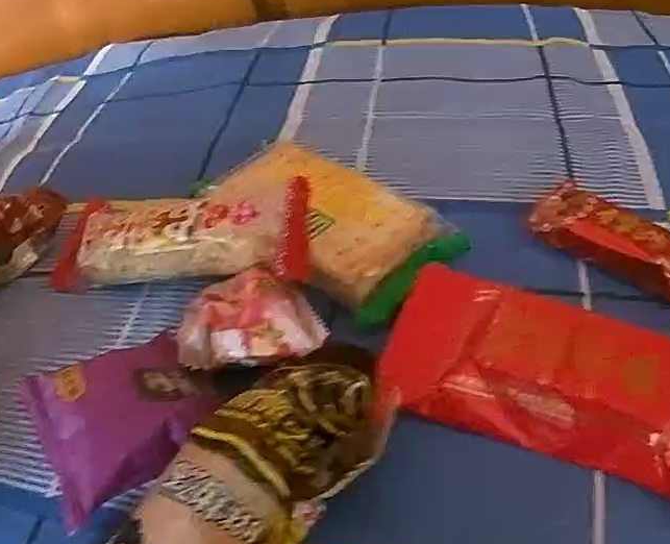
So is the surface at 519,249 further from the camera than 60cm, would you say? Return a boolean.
False
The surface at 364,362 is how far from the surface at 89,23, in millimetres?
Looks like 443mm.
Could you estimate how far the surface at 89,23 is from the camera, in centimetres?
Close to 49.0cm.
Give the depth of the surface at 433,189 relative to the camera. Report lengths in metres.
The camera is 0.275m from the surface at 433,189.
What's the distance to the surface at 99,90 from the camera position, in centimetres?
About 40.8cm.
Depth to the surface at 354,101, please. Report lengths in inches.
The camera is 13.3in from the surface at 354,101.
